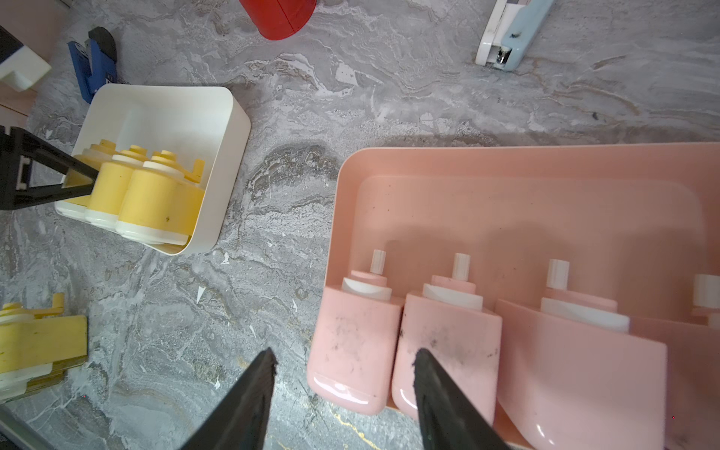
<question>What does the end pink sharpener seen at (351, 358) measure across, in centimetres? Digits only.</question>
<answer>5.2</answer>
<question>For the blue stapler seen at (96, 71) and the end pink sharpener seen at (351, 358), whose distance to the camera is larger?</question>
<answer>blue stapler</answer>
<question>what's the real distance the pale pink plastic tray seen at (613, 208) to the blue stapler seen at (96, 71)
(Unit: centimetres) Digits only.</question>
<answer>68.7</answer>
